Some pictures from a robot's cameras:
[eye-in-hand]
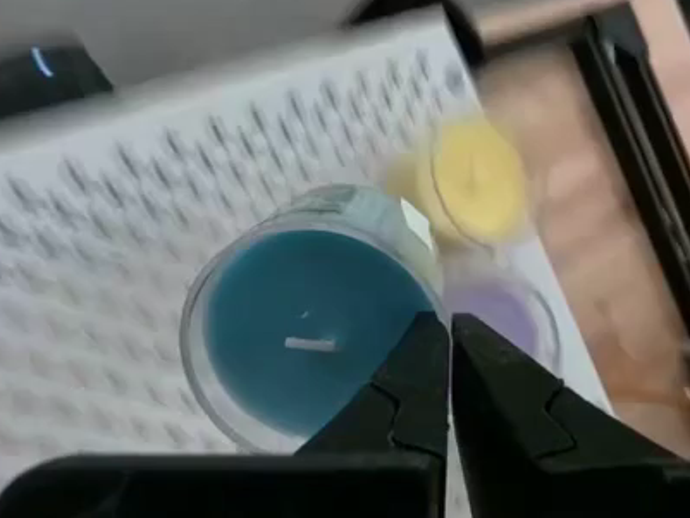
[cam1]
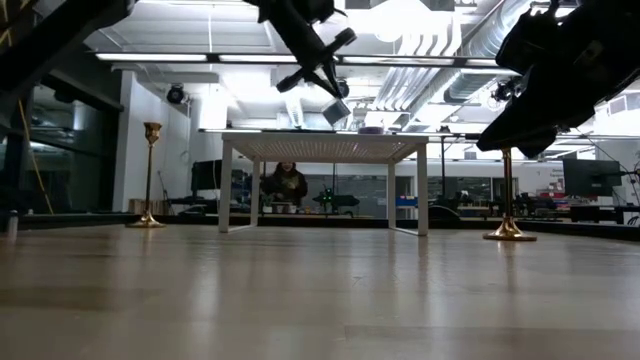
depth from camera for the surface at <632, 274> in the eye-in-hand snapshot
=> Roughly 51.0 cm from the viewpoint.
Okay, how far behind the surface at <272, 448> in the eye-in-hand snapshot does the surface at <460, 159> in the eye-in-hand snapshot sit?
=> The surface at <460, 159> in the eye-in-hand snapshot is 7.7 cm farther back.
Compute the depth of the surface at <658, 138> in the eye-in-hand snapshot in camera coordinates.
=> I'd say 48.8 cm.
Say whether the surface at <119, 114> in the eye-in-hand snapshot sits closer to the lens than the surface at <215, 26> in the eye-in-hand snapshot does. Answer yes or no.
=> Yes.
